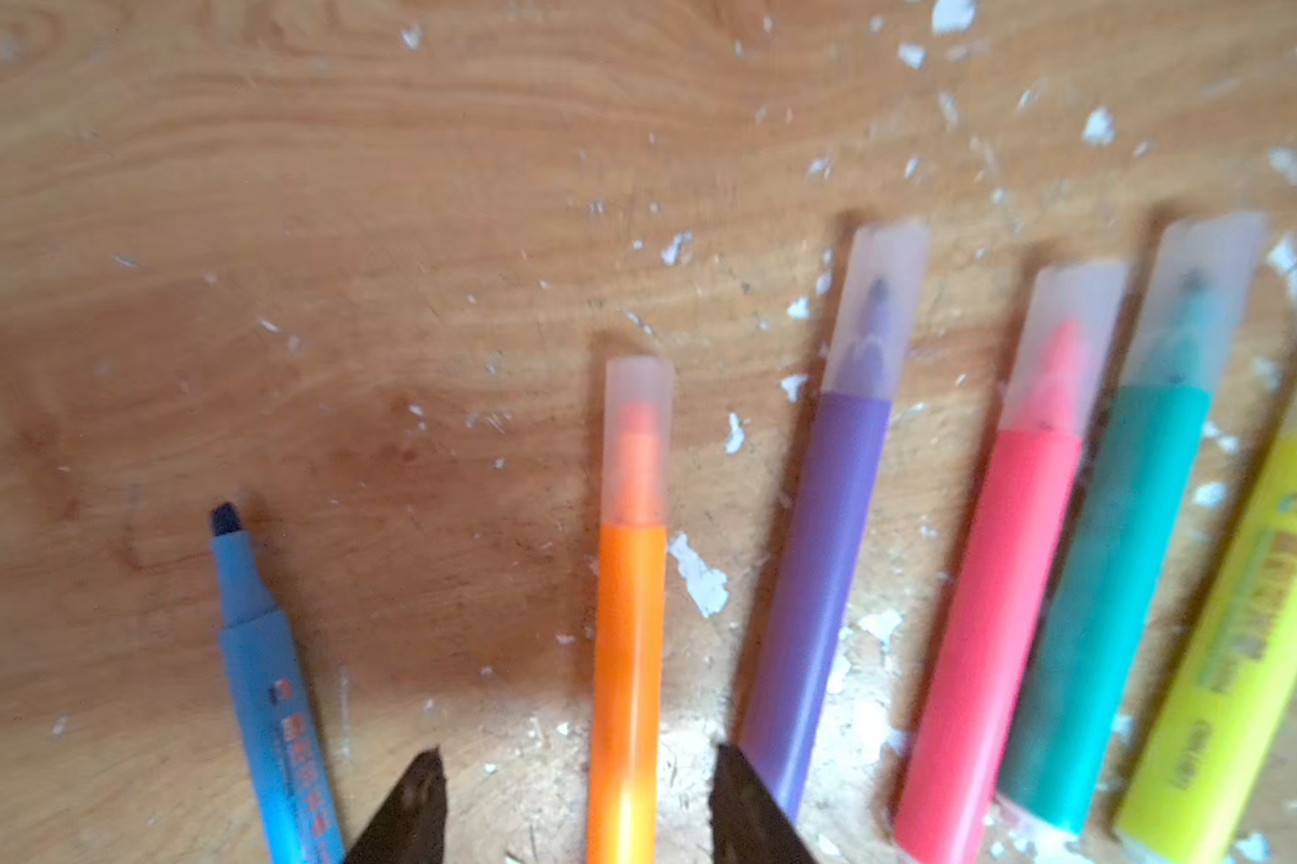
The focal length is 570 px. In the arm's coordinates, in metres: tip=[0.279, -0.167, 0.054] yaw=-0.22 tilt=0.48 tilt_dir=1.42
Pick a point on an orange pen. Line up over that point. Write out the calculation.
Orange pen: at (626, 715)
Spot straight below the gripper: (568, 679)
Gap right in the picture ≈ 0.013 m
Gap up in the picture ≈ -0.003 m
Picture right, in the arm's axes = (cos(yaw), sin(yaw)) = (cos(-0.22), sin(-0.22)) = (0.976, -0.218)
Picture up, in the arm's axes = (-sin(yaw), cos(yaw)) = (0.218, 0.976)
Move = gap right × picture right + gap up × picture up = 0.013 × (0.976, -0.218) + (-0.003) × (0.218, 0.976) = (0.012, -0.006) m
Goal = tip + move = (0.279, -0.167) + (0.012, -0.006) = (0.291, -0.173) m
Distance to move = √(0.012² + (-0.006)²) = 0.013 m
Lined up already (within 0.02 m)? 0.013 < 0.02, so yes
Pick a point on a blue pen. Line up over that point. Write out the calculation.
Blue pen: at (268, 715)
Spot straight below the gripper: (568, 679)
Gap right in the picture ≈ -0.068 m
Gap up in the picture ≈ -0.003 m
Picture right, in the arm's axes = (cos(yaw), sin(yaw)) = (cos(-0.22), sin(-0.22)) = (0.976, -0.218)
Picture up, in the arm's axes = (-sin(yaw), cos(yaw)) = (0.218, 0.976)
Move = gap right × picture right + gap up × picture up = -0.068 × (0.976, -0.218) + (-0.003) × (0.218, 0.976) = (-0.067, 0.012) m
Goal = tip + move = (0.279, -0.167) + (-0.067, 0.012) = (0.212, -0.155) m
Distance to move = √((-0.067)² + 0.012²) = 0.068 m
Lined up already (within 0.02 m)? 0.068 ≥ 0.02, so no
